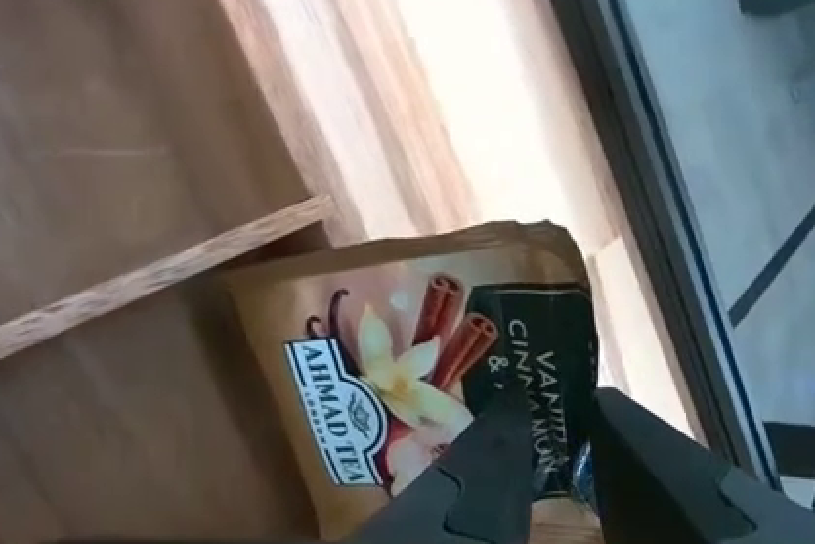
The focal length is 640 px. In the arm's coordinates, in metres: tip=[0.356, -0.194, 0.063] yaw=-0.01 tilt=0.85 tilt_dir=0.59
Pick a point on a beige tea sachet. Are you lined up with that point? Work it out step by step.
Beige tea sachet: pixel (430, 384)
Going straight down, the gripper lands at: (345, 387)
Error right in the picture ≈ -0.015 m (measured in the arm's xy plane; from this camera angle, the point appears right of the landing spot)
Error up in the picture ≈ 0.004 m
Picture right, in the arm's axes = (cos(yaw), sin(yaw)) = (cos(-0.01), sin(-0.01)) = (1.000, -0.010)
Picture up, in the arm's axes = (-sin(yaw), cos(yaw)) = (0.010, 1.000)
Move = error right × picture right + error up × picture up = -0.015 × (1.000, -0.010) + 0.004 × (0.010, 1.000) = (-0.015, 0.004) m
New position = tip + move = (0.356, -0.194) + (-0.015, 0.004) = (0.341, -0.190) m
Length of the move = √((-0.015)² + 0.004²) = 0.016 m
Lined up (within 0.02 m)? 0.016 < 0.02, so yes
